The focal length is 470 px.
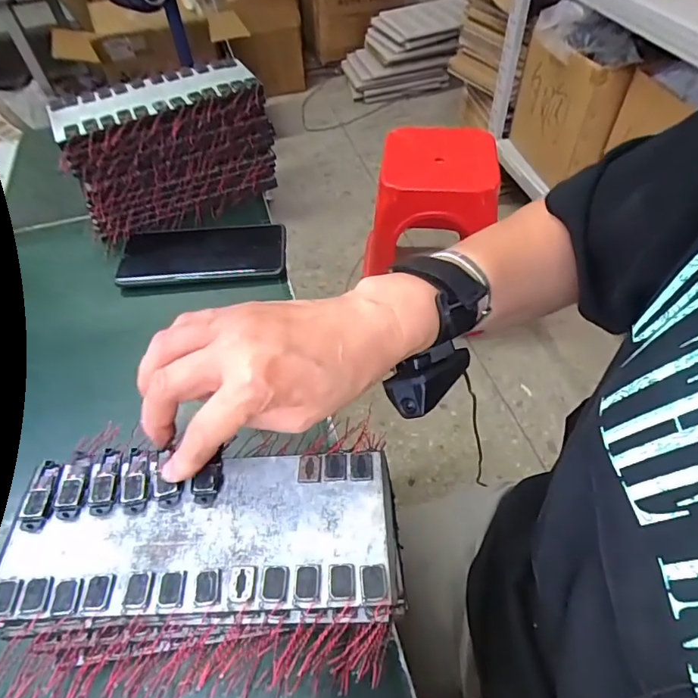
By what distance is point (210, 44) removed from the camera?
159.5 centimetres

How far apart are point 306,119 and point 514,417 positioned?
58.66 inches

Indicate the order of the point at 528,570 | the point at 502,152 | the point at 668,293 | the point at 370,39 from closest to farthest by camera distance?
the point at 668,293, the point at 528,570, the point at 502,152, the point at 370,39

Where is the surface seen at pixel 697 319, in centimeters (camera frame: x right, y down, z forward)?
(14.5, -1.2, 19.8)

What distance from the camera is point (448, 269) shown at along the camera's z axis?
298 mm

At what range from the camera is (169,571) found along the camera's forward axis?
0.24m

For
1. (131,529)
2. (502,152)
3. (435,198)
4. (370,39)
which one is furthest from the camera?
(370,39)

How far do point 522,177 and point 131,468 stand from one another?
1352 mm

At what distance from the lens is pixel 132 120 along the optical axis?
0.45m

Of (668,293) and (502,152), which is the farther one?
(502,152)

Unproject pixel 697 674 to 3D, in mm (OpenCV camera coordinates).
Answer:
(128, 120, 173)

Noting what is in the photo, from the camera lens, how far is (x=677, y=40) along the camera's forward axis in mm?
920

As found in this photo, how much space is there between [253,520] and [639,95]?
125.3cm

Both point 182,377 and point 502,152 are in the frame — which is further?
point 502,152

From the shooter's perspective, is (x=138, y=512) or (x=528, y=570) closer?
(x=138, y=512)

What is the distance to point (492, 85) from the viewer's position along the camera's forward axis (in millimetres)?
1447

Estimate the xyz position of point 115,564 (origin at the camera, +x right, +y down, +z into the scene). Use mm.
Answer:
(-121, 112, 246)

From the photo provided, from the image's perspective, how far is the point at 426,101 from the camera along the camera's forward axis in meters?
2.10

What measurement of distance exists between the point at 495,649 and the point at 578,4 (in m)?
1.26

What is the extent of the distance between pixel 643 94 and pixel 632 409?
3.822ft

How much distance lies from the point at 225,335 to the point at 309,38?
2101 millimetres

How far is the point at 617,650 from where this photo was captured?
0.700 ft

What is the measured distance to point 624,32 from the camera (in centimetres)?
103.3
